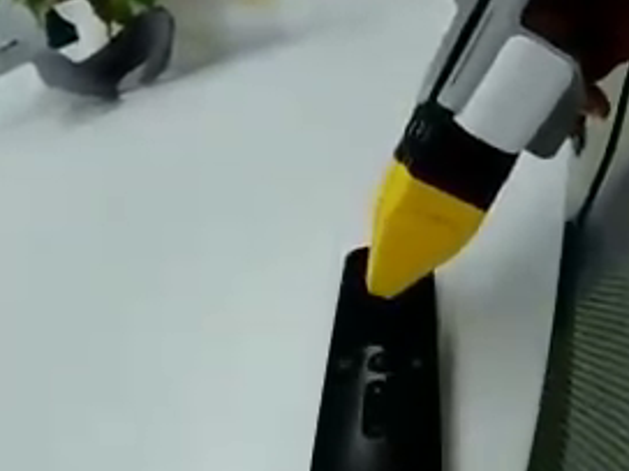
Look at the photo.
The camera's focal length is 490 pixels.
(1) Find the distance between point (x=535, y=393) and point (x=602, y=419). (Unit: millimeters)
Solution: roughly 26 mm
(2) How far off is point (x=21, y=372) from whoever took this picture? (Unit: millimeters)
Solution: roughly 182 mm
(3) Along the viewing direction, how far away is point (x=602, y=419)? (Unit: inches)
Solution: roughly 5.4 in
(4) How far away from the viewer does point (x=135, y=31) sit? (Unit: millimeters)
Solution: roughly 536 mm
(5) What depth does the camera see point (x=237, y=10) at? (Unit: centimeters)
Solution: roughly 65.0 cm
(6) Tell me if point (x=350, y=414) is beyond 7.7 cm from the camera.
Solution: yep
